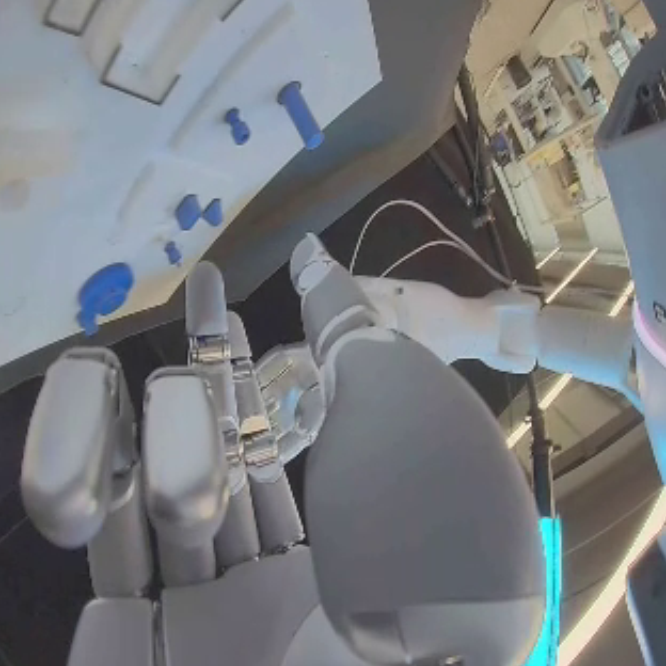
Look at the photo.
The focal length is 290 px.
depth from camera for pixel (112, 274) 22 cm.
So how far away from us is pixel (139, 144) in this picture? 15 cm.
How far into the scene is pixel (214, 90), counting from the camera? 16 cm.
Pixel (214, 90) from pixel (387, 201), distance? 61 cm.
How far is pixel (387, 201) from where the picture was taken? 71 cm.
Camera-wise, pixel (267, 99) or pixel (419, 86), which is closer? Pixel (267, 99).
